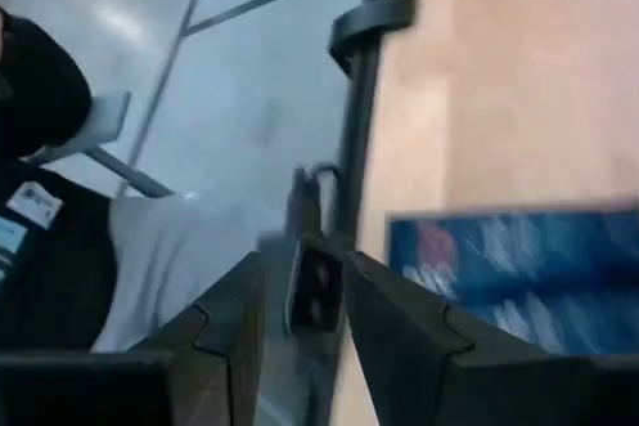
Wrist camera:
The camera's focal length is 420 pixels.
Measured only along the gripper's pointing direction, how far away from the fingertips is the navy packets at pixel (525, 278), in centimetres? 3.9
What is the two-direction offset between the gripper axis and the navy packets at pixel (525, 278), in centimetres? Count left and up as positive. (-8.8, -2.7)
